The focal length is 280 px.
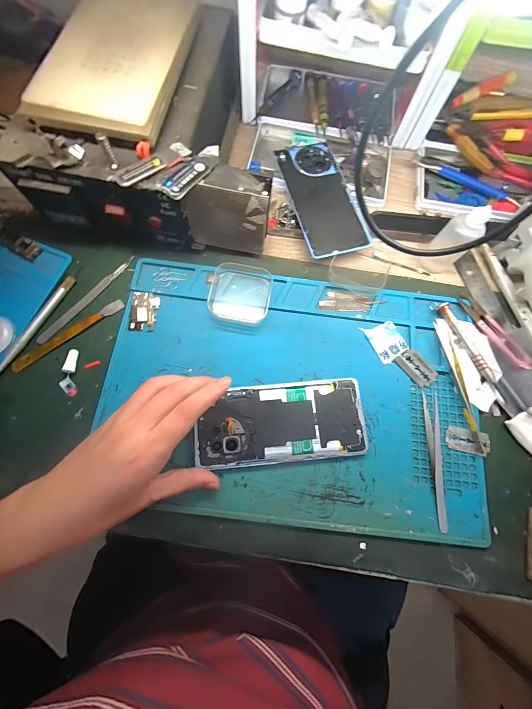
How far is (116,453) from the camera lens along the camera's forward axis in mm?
205

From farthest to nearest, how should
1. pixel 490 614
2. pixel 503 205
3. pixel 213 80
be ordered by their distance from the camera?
pixel 490 614 → pixel 503 205 → pixel 213 80

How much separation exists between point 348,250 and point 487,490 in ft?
0.917

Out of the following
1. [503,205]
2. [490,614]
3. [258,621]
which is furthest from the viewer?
[490,614]

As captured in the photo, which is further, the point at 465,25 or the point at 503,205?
the point at 503,205

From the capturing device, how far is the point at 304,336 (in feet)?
0.992

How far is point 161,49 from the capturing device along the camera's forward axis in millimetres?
266

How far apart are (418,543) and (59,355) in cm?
38.6

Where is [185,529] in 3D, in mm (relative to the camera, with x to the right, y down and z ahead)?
(-72, 157, 251)

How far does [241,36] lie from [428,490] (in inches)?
19.56

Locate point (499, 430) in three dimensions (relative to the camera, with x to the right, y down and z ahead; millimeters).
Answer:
(236, 77, 282)

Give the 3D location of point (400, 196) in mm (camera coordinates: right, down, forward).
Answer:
(173, -203, 359)

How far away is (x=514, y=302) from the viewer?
1.039 ft

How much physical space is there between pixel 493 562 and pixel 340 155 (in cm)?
47.6

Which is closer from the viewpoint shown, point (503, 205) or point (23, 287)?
point (23, 287)

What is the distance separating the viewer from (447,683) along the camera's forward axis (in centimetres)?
83.7

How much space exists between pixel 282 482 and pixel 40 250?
1.181 ft

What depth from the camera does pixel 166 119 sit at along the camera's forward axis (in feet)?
0.837

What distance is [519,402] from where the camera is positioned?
0.289m

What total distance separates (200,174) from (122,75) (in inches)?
4.55

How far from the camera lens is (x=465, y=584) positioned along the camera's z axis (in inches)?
9.63

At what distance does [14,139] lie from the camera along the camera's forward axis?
0.248 meters

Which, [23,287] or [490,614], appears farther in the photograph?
[490,614]
